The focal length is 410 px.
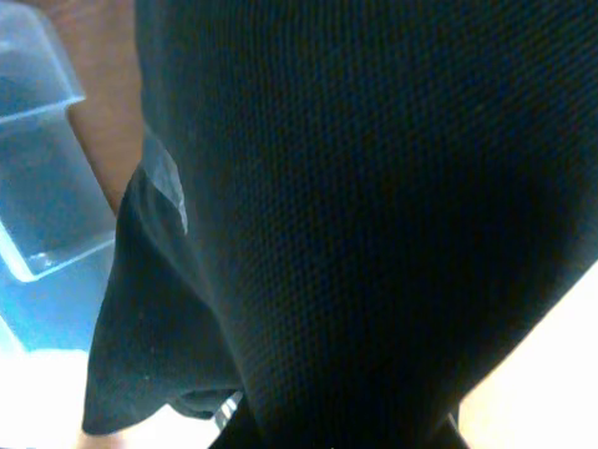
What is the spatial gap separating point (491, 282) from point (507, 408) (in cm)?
28.0

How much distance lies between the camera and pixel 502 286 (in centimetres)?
6.1

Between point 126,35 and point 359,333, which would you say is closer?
point 359,333

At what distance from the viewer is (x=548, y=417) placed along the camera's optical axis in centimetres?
27.3

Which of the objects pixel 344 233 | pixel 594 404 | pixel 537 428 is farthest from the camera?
pixel 537 428

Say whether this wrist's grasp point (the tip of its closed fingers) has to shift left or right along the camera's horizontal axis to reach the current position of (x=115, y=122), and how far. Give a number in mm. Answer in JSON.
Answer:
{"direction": "left", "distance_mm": 143}

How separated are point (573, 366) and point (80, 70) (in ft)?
1.307

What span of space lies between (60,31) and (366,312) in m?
0.333

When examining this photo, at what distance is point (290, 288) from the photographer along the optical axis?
0.062 meters

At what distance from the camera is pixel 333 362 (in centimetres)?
6.1

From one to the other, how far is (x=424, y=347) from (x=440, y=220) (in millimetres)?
20

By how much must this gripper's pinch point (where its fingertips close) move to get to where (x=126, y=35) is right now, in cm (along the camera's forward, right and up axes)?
(18.6, -12.2, 16.5)

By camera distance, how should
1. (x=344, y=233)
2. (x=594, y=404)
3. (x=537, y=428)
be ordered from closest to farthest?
(x=344, y=233) → (x=594, y=404) → (x=537, y=428)

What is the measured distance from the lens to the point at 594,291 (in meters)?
0.230

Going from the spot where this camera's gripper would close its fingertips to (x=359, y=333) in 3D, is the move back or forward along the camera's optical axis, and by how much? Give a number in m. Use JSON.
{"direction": "back", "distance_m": 0.034}

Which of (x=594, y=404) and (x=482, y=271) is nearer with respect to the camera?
(x=482, y=271)

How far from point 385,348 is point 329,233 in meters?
0.019

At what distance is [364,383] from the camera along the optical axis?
0.198 feet

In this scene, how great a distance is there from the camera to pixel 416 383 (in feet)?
0.199

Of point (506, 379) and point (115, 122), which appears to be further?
point (115, 122)

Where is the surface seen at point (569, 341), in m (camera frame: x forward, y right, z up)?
(0.246, 0.170, -0.073)

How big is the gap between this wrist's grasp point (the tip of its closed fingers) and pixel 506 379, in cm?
23.8

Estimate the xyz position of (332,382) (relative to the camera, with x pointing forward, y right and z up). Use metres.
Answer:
(0.061, 0.005, -0.024)

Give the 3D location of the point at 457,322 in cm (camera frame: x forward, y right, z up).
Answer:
(6.1, 2.4, -1.5)

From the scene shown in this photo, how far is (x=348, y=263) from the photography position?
6.0 centimetres

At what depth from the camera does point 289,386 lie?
0.205 feet

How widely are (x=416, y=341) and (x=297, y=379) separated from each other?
0.019 m
